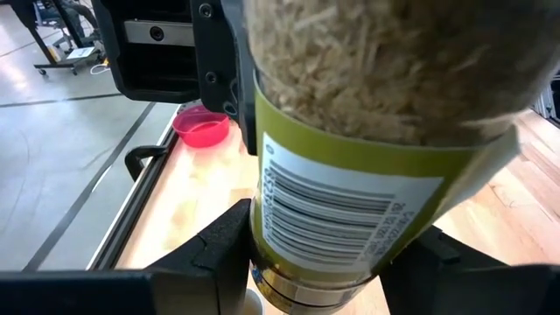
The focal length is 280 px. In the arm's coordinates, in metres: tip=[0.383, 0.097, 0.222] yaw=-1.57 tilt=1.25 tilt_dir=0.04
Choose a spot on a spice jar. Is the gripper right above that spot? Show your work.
Spice jar: at (367, 114)
Going straight down, the gripper lands: below the picture
Gap right in the picture ≈ 0.011 m
Gap up in the picture ≈ -0.035 m (measured parallel to the ground, though from here the point appears above the landing spot)
Picture right, in the arm's axes = (cos(yaw), sin(yaw)) = (cos(-1.57), sin(-1.57)) = (0.001, -1.000)
Picture up, in the arm's axes = (-sin(yaw), cos(yaw)) = (1.000, 0.001)
Move = gap right × picture right + gap up × picture up = 0.011 × (0.001, -1.000) + (-0.035) × (1.000, 0.001) = (-0.035, -0.011) m
New position = tip + move = (0.383, 0.097) + (-0.035, -0.011) = (0.348, 0.086) m
Distance to move = √((-0.035)² + (-0.011)²) = 0.037 m
Lined up (within 0.02 m)? 0.037 ≥ 0.02, so no
